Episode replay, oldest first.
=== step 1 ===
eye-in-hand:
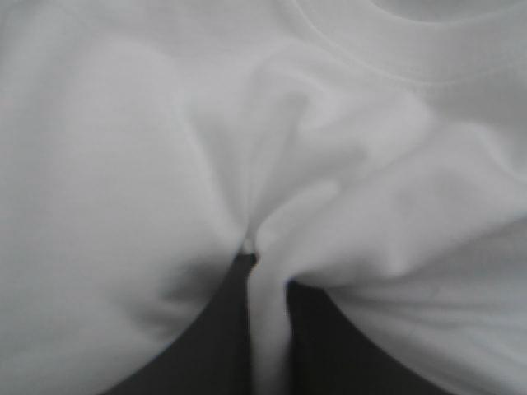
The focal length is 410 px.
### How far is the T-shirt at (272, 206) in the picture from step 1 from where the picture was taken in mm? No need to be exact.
122

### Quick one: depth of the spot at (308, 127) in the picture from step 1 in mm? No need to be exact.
127

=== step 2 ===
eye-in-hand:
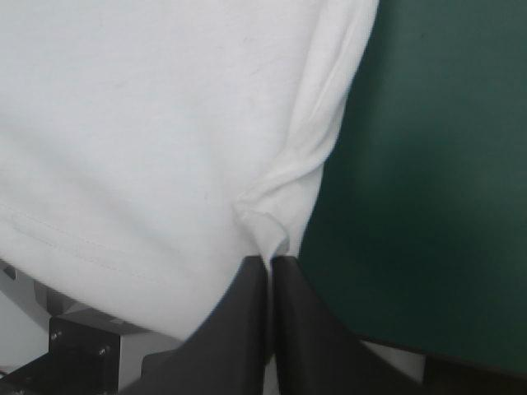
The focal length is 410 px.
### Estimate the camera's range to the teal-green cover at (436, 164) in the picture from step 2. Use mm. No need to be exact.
184

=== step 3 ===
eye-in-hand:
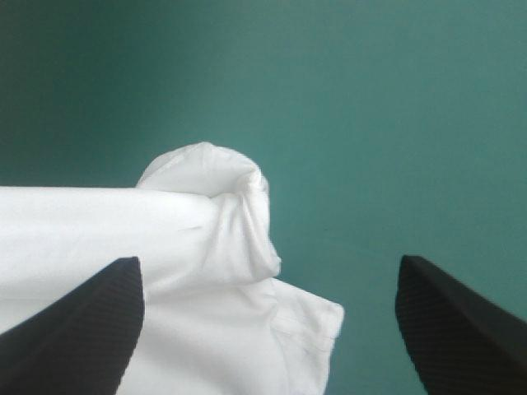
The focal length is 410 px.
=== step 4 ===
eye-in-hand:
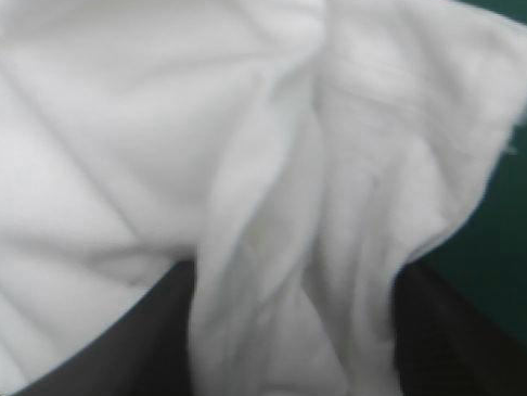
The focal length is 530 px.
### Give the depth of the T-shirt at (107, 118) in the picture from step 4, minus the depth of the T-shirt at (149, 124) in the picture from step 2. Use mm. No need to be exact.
-99

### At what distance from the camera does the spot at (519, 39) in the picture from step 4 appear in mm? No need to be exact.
96

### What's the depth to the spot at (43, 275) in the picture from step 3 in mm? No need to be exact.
196

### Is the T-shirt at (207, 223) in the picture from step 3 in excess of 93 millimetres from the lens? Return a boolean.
True

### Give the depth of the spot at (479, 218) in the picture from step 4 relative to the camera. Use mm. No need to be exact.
112

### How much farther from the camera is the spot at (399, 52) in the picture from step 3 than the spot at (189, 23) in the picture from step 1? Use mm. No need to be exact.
122

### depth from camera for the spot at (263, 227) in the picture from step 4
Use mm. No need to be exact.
114

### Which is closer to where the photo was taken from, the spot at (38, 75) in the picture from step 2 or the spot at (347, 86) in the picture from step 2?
spot at (347, 86) in the picture from step 2

